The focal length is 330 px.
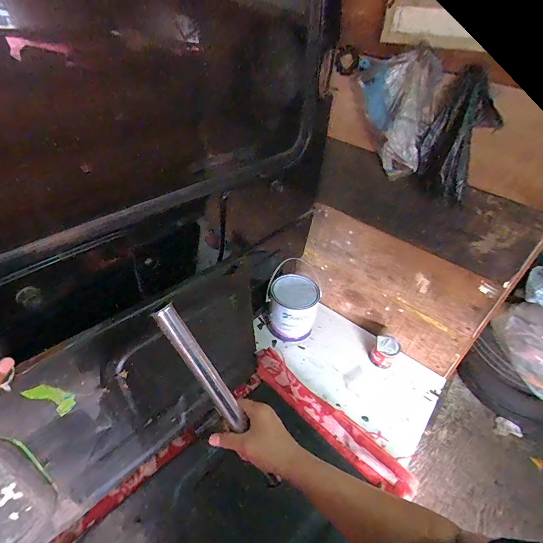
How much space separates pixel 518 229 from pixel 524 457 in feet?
4.180

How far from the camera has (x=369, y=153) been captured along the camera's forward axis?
0.779 meters

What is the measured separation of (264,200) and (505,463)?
144.6 cm

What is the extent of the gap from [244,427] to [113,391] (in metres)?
0.263

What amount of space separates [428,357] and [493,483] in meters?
0.789

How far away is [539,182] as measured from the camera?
0.616 meters

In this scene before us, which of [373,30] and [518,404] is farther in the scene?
[518,404]

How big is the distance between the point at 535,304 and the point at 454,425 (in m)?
0.631

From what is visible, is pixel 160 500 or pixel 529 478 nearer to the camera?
pixel 160 500

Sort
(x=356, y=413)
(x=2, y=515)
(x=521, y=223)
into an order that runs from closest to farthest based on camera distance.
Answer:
(x=2, y=515) < (x=521, y=223) < (x=356, y=413)

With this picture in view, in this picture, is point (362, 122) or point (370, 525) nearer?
point (370, 525)

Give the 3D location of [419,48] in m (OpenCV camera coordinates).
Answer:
(0.271, -0.410, 0.605)

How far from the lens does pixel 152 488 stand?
2.238ft

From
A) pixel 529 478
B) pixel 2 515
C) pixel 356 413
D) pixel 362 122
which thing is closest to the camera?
pixel 2 515

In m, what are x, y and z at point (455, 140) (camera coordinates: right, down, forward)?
(0.339, -0.241, 0.607)

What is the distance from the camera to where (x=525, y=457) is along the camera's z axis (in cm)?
139.1

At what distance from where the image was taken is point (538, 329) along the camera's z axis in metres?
1.289

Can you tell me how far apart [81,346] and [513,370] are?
1609 millimetres

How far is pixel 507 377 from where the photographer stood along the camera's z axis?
1.445 meters

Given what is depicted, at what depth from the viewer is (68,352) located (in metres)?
0.492

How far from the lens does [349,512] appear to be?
407 millimetres

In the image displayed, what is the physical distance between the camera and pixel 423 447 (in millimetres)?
1408

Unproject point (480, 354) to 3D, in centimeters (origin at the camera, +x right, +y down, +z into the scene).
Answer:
(90.2, 35.8, 142.4)
